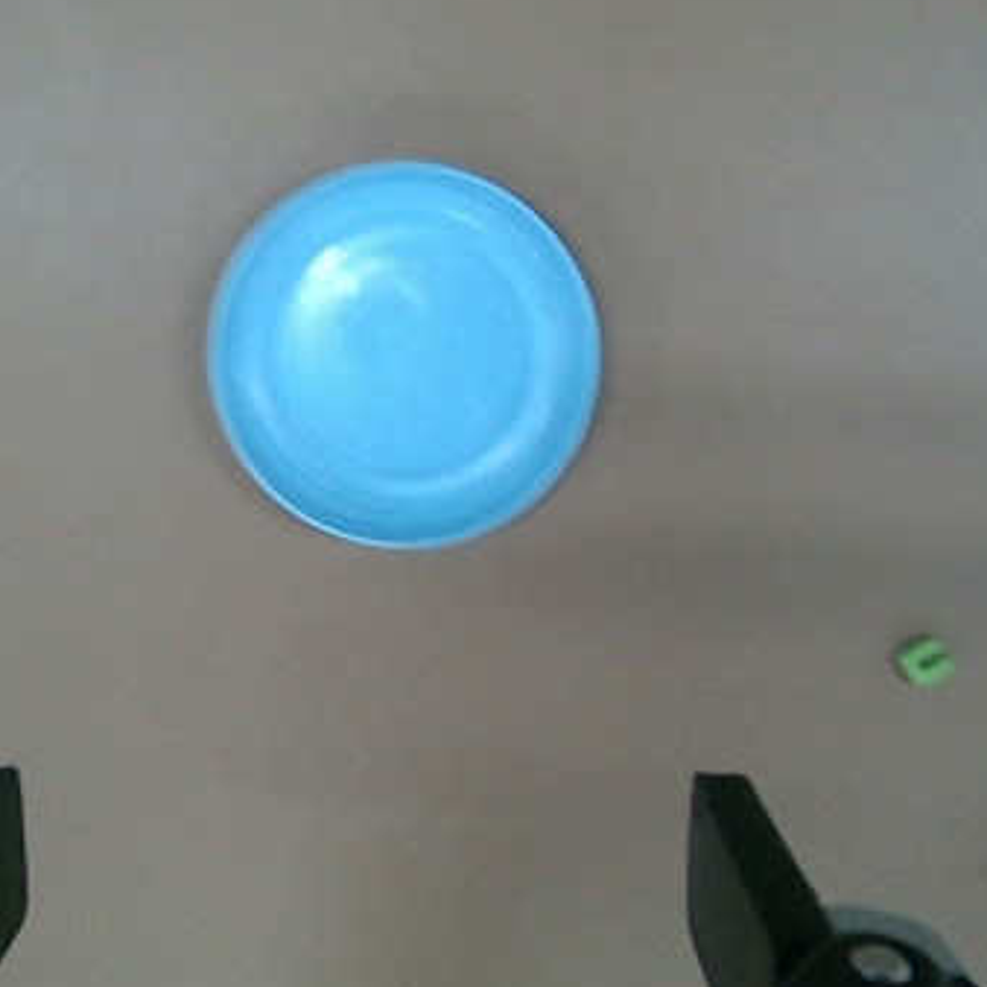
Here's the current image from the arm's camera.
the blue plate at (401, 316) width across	20.2 cm.
